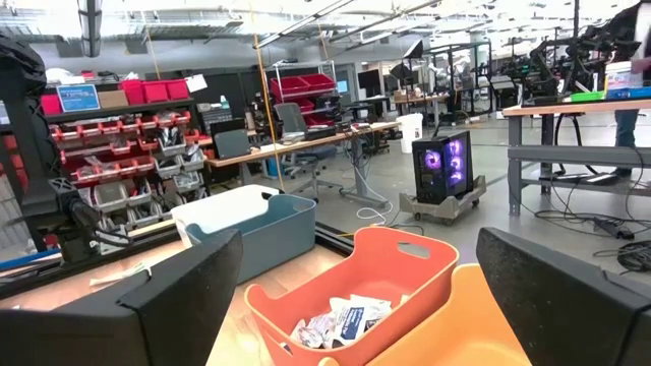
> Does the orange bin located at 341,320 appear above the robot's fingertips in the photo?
No.
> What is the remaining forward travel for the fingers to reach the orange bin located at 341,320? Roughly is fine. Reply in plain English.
The axial distance from the jaws to the orange bin located at 341,320 is 0.18 metres.
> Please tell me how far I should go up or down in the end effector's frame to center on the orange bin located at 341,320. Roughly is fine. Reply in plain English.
The up/down offset of the orange bin located at 341,320 from the tool axis, in the end effector's frame, is 0.20 metres down.
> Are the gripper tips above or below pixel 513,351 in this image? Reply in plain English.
In the image, the gripper tips are above pixel 513,351.
